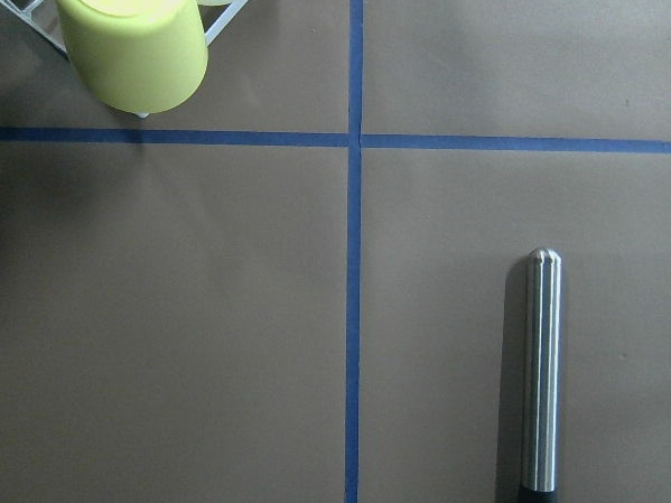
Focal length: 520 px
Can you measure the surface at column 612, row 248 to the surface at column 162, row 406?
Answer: 35.1 centimetres
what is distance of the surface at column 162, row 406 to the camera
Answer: 37.6 centimetres
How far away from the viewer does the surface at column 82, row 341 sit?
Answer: 37.4 centimetres
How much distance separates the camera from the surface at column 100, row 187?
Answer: 37.5 centimetres
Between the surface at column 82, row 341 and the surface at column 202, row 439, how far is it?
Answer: 11.1 centimetres
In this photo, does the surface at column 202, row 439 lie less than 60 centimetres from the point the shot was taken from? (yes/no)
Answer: yes
